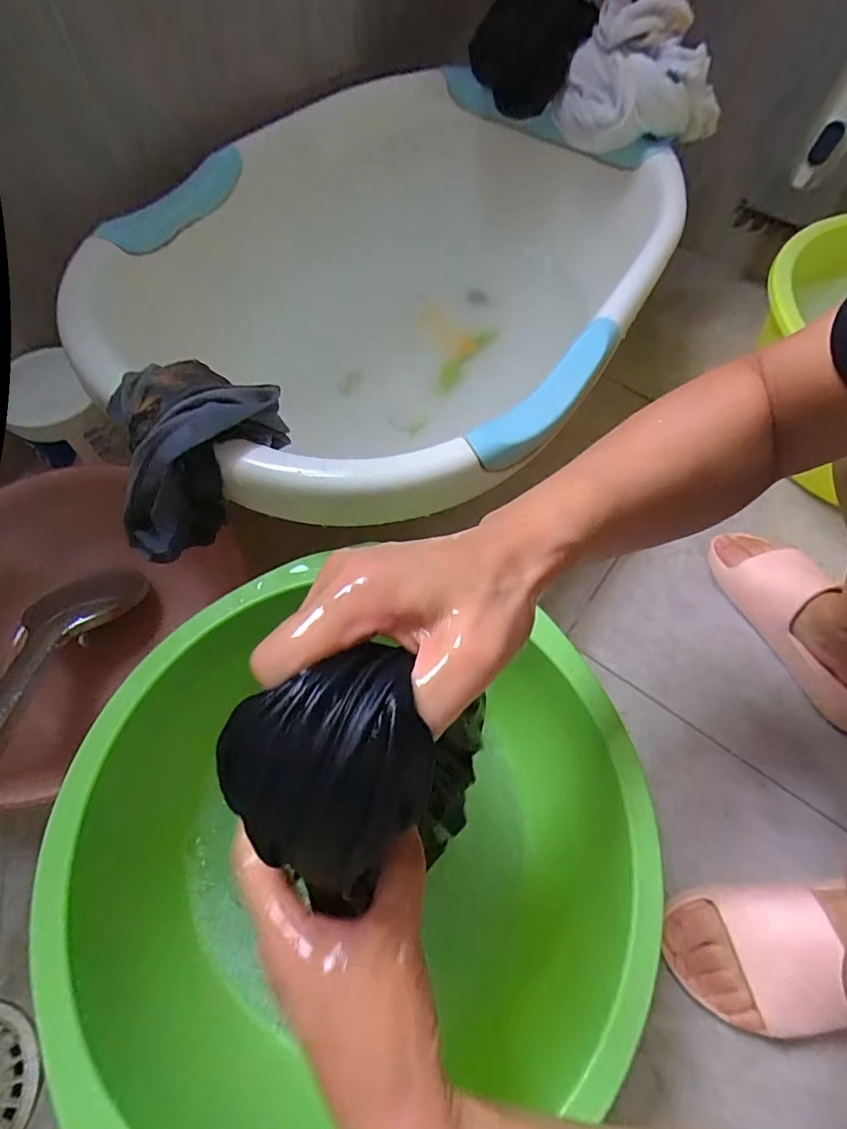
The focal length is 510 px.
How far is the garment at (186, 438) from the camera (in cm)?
39.9
